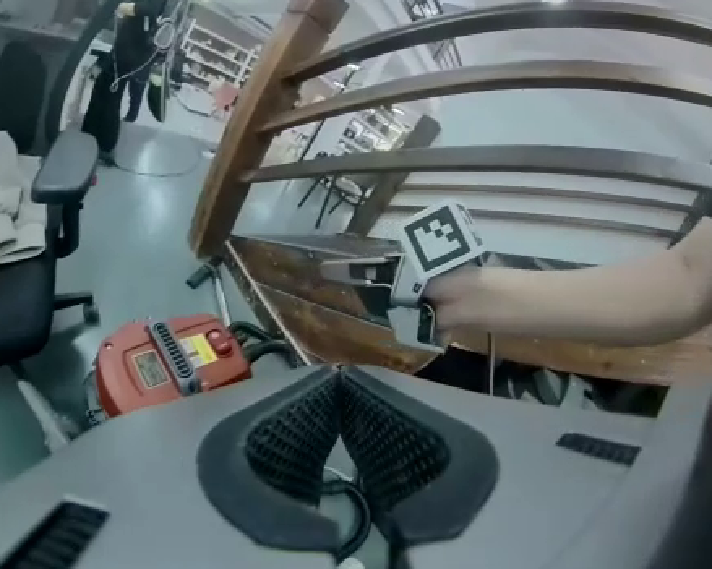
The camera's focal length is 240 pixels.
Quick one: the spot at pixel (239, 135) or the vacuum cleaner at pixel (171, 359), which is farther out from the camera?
the spot at pixel (239, 135)
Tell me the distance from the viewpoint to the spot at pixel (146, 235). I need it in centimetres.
98.5 cm
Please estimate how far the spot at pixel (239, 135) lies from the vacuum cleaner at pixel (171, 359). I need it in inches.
34.8 in
